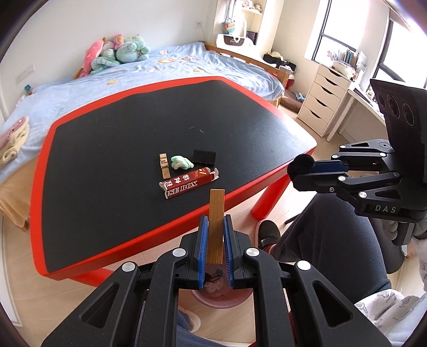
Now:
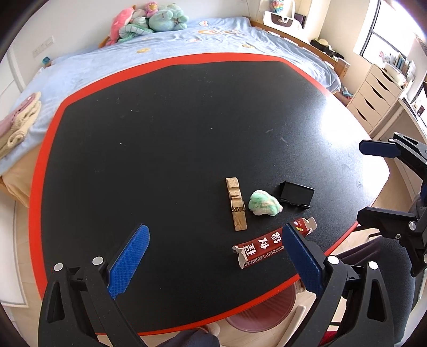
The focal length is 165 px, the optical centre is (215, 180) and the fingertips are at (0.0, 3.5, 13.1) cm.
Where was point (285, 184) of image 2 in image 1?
[195, 151]
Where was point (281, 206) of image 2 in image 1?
[193, 163]
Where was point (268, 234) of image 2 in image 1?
[180, 176]
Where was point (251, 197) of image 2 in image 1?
[171, 160]
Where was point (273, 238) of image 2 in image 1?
[184, 177]
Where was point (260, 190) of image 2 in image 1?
[177, 155]
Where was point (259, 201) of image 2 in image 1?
[174, 160]
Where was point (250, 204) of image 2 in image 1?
[171, 163]
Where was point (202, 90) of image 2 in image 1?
[152, 109]
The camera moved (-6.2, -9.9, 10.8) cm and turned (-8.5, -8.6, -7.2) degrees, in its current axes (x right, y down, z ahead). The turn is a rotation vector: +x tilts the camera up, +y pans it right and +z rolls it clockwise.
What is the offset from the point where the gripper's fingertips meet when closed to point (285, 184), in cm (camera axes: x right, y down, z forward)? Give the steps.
Match in image 1: (195, 151)
Lens distortion: too large to triangulate
Estimated depth ≈ 16.8 cm
Right of the camera ≈ 7.6 cm
Down from the camera ≈ 0.4 cm
Offset = (right, down, depth) - fingertips = (7.6, 0.4, 16.8) - (0.0, 3.5, 13.1) = (7.6, -3.1, 3.7) cm
Between the fingers? no
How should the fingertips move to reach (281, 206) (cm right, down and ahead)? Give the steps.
Match in image 1: (193, 163)
Lens distortion: small
Without the rotation = (193, 163) rotated by (8.5, 8.6, 7.2) degrees = (222, 137)
Parallax in y = 137 - 206 = -69 px
Pixels from centre = 137 - 180 = -43 px
Depth = (focal length × move down - pixels from centre × move ahead) / parallax = (165 × (-9.9) - (-43) × 10.8) / (-69) = (-1633.5 - (-464.4)) / (-69) = -1169.1 / (-69) = 16.9 cm
Right of the camera ≈ 7.4 cm
Down from the camera ≈ 2.8 cm
Offset = (right, down, depth) - fingertips = (7.4, 2.8, 16.9) - (0.0, 3.5, 13.1) = (7.4, -0.7, 3.8) cm
Between the fingers? no
